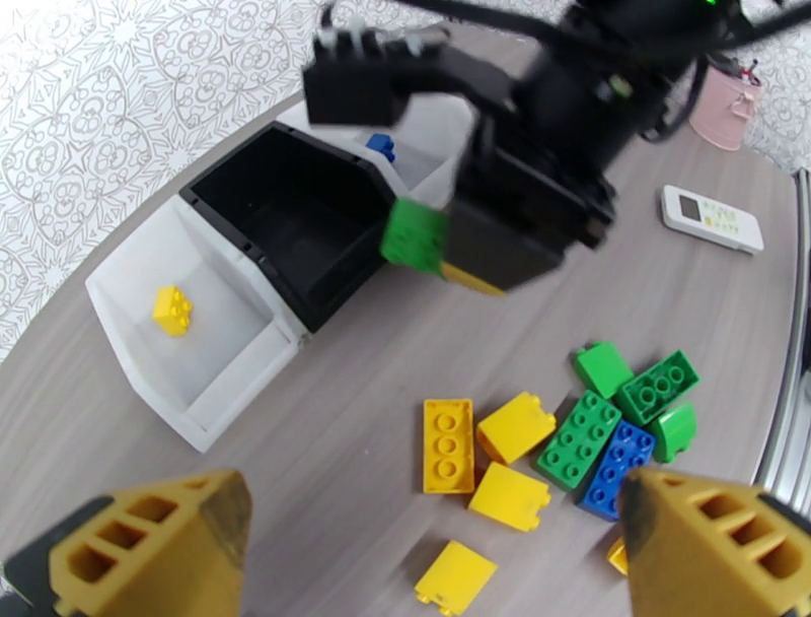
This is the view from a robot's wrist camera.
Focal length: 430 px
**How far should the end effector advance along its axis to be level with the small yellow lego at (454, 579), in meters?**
Roughly 0.044 m.

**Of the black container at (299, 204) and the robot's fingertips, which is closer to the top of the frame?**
The black container at (299, 204) is closer to the top edge than the robot's fingertips.

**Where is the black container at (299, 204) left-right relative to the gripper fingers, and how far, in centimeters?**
For the black container at (299, 204): 12.5 cm left.

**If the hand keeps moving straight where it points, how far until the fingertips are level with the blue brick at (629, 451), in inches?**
Roughly 4.3 in ahead of the tips.

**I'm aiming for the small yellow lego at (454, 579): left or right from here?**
It's right for the small yellow lego at (454, 579).

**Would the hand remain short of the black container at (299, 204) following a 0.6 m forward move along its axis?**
No

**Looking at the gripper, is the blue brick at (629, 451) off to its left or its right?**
Right, as far as I can tell.

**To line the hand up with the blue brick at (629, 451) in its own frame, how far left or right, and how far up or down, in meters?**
To line the gripper up with the blue brick at (629, 451) in its own frame, it should move 0.134 m right and 0.118 m down.

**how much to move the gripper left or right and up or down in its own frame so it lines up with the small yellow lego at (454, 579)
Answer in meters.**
Move the gripper 0.015 m right and 0.149 m down.

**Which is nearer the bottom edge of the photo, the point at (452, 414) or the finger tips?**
The finger tips are nearer the bottom of the photo than the point at (452, 414).

